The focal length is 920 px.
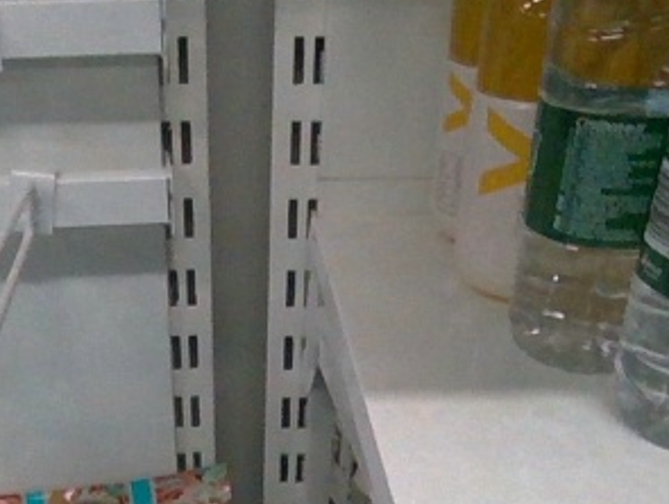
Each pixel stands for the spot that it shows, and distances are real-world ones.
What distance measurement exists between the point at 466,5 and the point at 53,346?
32.7 centimetres

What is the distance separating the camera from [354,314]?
457 millimetres

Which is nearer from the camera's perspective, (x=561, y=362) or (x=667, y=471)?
(x=667, y=471)

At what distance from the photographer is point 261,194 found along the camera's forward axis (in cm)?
58.1

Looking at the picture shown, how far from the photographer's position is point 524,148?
43.2 centimetres

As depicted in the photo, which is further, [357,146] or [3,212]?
[357,146]

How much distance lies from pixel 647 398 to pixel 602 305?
51mm

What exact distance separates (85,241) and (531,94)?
0.928 ft

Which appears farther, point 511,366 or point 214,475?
point 214,475

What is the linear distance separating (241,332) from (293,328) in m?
0.037

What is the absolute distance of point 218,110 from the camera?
1.822 feet

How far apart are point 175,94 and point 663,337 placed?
12.37 inches

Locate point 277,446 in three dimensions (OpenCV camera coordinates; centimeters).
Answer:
(-4.2, 14.1, 65.1)

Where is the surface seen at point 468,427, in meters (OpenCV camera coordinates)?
(0.053, 0.072, 0.370)

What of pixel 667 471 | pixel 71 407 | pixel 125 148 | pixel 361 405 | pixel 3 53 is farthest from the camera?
pixel 71 407

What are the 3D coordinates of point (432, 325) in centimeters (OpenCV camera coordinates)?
(4.6, 3.7, 45.1)

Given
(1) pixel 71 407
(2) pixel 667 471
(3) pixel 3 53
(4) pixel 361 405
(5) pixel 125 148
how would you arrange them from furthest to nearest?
(1) pixel 71 407, (5) pixel 125 148, (3) pixel 3 53, (4) pixel 361 405, (2) pixel 667 471

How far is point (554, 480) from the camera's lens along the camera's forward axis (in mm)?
341

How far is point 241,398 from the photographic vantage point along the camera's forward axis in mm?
640

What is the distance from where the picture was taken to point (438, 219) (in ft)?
1.792

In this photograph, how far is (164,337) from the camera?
600 mm

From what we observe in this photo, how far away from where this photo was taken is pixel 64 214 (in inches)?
20.30

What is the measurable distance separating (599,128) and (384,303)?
0.477 ft
